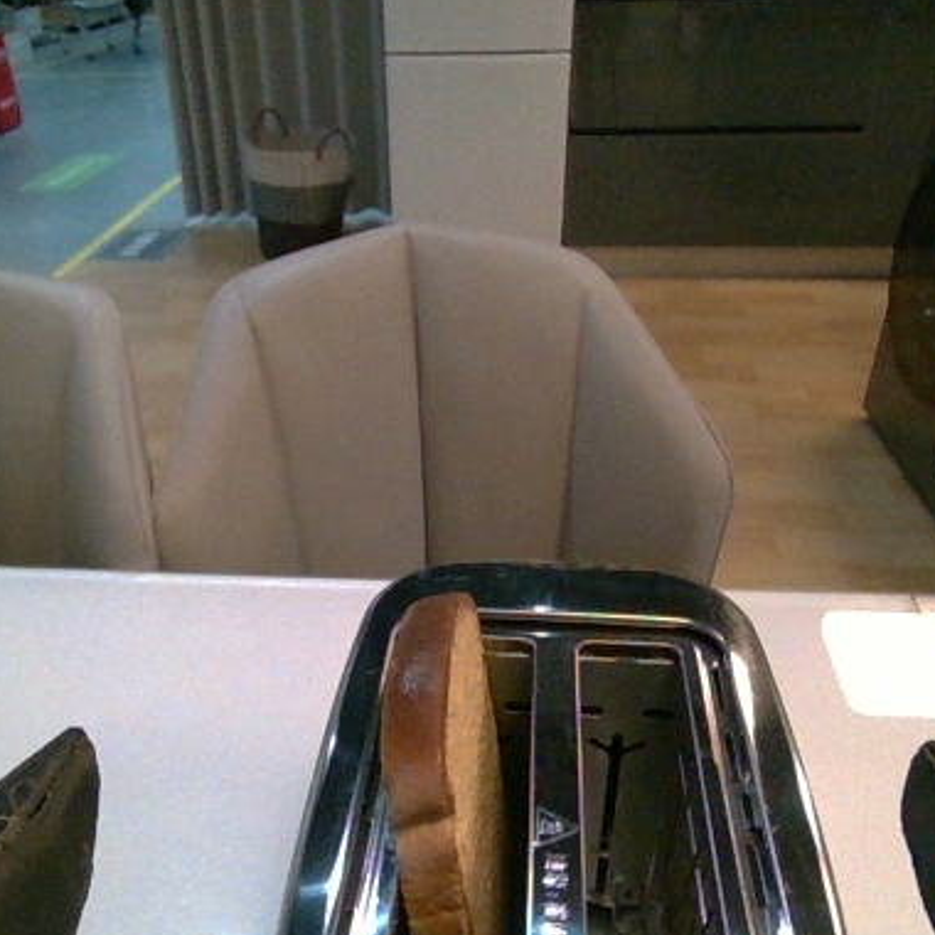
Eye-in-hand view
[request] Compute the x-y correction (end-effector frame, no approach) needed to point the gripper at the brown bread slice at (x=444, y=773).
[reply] left: 0.001 metres, then down: 0.120 metres
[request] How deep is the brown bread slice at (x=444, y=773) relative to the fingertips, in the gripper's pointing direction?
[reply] 0.128 metres
